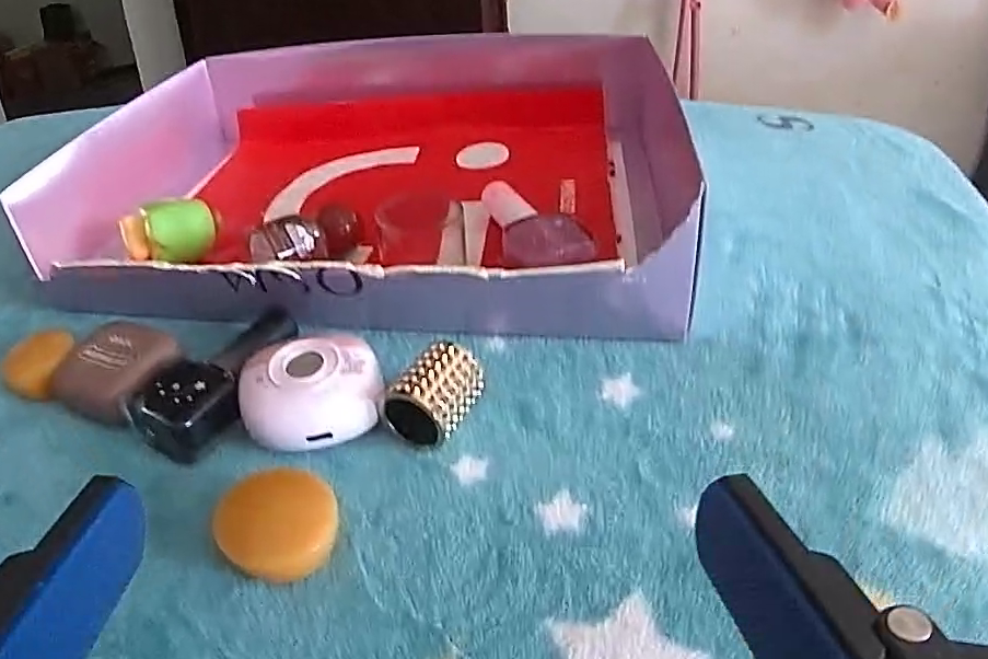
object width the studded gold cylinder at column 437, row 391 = 2.4cm
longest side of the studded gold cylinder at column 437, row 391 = 3.6cm
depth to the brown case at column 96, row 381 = 23.8cm
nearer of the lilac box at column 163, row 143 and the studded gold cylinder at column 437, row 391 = the studded gold cylinder
